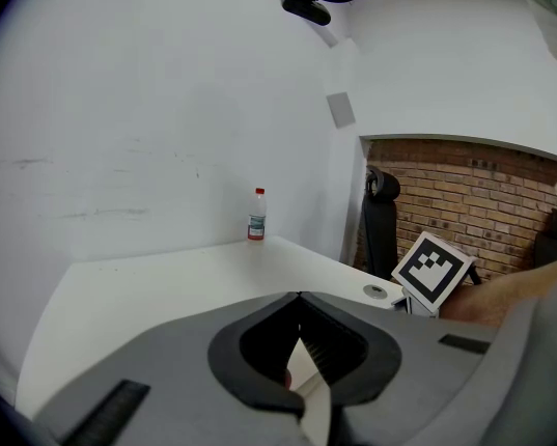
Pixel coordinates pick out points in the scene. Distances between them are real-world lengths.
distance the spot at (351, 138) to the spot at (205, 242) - 1088 millimeters
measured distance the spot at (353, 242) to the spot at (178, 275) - 1181 millimeters
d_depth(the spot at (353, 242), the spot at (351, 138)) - 251 millimeters
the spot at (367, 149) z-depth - 1034 millimeters
